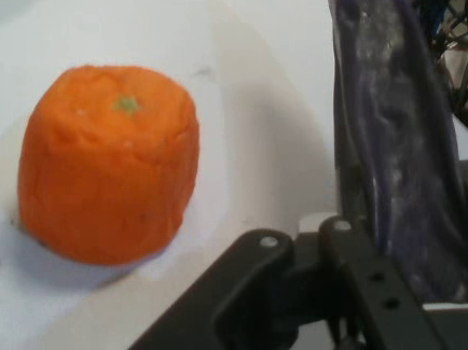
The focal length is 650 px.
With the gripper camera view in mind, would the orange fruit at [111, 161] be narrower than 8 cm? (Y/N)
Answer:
Y
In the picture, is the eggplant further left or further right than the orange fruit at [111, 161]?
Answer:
right
